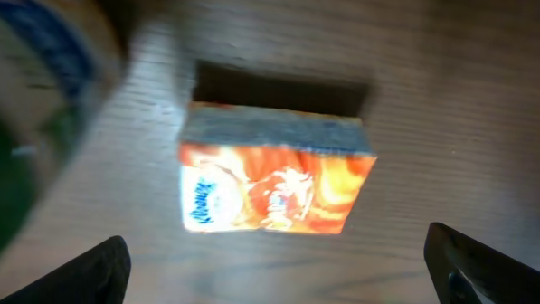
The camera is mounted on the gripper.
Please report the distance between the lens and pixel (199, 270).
roughly 8.0 inches
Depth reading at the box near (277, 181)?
roughly 4.3 inches
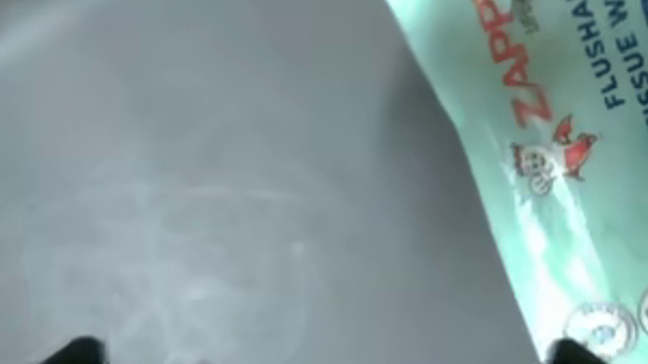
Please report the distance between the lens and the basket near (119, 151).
roughly 7.2 inches
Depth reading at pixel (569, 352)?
roughly 3.5 inches
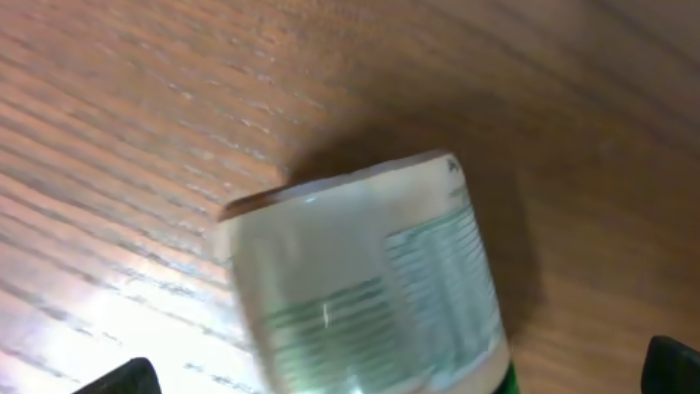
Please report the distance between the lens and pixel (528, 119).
roughly 6.3 inches
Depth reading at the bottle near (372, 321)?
roughly 4.0 inches
